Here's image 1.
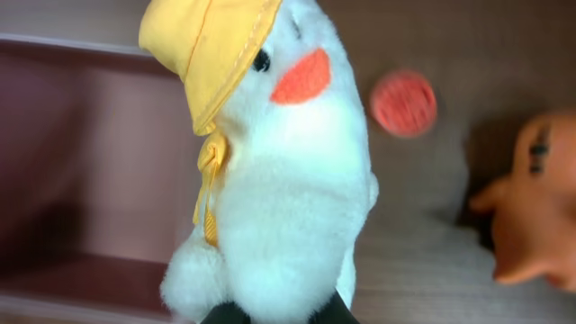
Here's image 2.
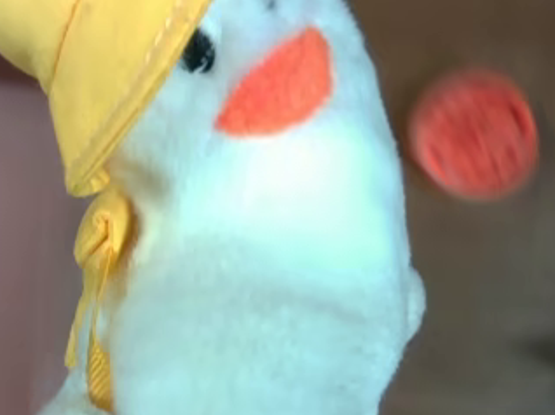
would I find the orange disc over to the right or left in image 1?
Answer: Right
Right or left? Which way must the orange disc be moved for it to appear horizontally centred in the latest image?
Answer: Left
